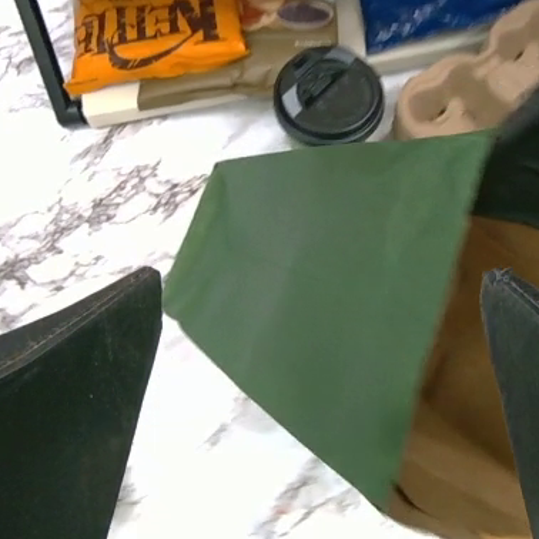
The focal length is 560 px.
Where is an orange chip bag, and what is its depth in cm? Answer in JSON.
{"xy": [157, 9], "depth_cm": 50.4}
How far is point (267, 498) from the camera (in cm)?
44.7
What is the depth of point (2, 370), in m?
0.082
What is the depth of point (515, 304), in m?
0.121
